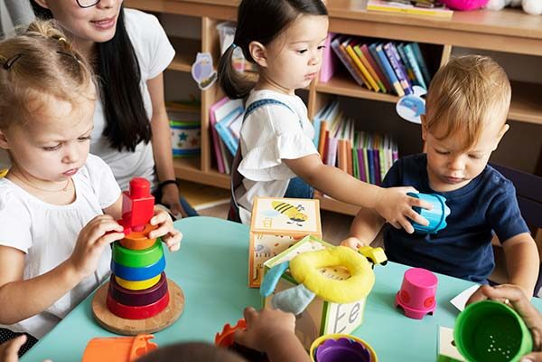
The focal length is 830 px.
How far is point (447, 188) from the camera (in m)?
1.659
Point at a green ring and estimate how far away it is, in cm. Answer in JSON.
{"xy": [137, 255], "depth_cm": 126.9}
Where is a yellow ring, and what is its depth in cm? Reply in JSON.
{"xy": [329, 285], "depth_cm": 121.3}
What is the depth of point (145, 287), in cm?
129.5
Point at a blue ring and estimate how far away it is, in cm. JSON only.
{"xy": [138, 271], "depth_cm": 127.9}
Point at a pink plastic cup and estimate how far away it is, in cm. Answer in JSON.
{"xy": [417, 293], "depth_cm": 133.9}
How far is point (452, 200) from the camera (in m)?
1.647
